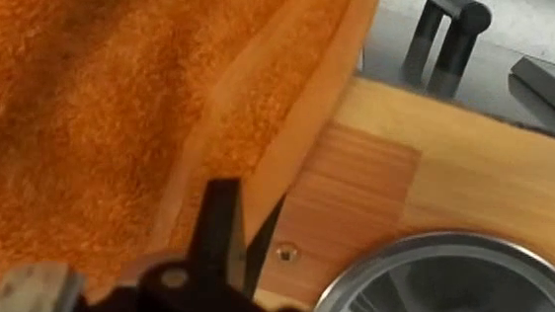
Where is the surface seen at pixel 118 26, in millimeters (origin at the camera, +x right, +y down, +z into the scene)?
(-49, -40, 226)

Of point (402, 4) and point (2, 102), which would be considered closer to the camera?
point (2, 102)

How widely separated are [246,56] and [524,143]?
90 millimetres

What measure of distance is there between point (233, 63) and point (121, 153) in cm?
4.4

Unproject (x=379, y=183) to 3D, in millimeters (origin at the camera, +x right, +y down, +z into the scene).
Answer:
(32, 8, 227)

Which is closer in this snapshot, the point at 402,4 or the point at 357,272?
the point at 357,272

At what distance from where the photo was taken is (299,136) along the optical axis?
0.724ft

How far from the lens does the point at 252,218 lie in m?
0.233

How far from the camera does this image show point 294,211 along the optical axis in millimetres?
233

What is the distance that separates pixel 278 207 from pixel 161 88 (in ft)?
0.174

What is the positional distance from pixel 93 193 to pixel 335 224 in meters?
0.075

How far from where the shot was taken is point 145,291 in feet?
0.367

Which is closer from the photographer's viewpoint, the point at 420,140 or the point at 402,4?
the point at 420,140

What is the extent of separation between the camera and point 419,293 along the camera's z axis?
0.233 metres

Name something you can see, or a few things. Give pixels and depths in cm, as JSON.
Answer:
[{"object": "orange towel", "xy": [20, 68], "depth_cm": 21.3}, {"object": "silver lid", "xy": [479, 296], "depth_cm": 23.1}]

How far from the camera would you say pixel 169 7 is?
0.747ft

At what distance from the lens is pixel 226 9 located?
0.745 feet

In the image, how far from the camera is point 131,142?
224mm
